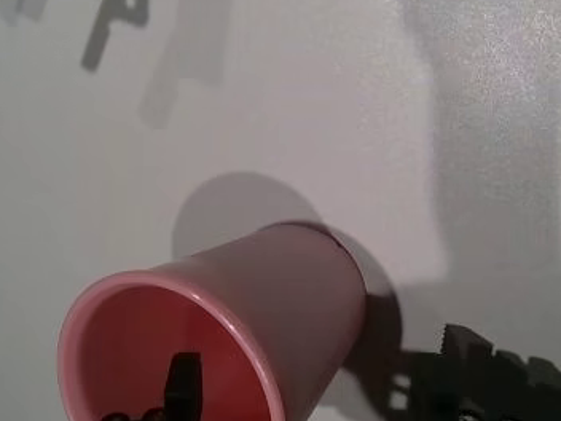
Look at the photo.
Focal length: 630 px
> Give me the depth of the surface at (348, 295).
1: 0.12 m
2: 0.20 m
2
> From where this photo was taken, how far away is the surface at (13, 195)?
1: 1.13 m
2: 0.28 m
3: 2.24 m
4: 0.57 m
2
> Distance of the surface at (19, 169) from the lens?
1: 0.06 m
2: 0.03 m
3: 0.13 m
4: 0.28 m
4
> The surface at (464, 381) vs the surface at (15, 80), which is nearer the lens?
1: the surface at (15, 80)
2: the surface at (464, 381)
2
